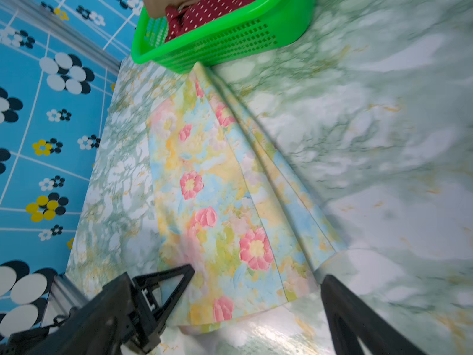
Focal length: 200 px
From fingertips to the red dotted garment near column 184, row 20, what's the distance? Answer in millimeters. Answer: 391 millimeters
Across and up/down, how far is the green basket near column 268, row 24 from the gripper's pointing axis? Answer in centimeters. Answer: Right by 5.9 centimeters, then up by 13.4 centimeters
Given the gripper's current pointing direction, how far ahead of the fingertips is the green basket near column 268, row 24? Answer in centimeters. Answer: 24.2 centimeters
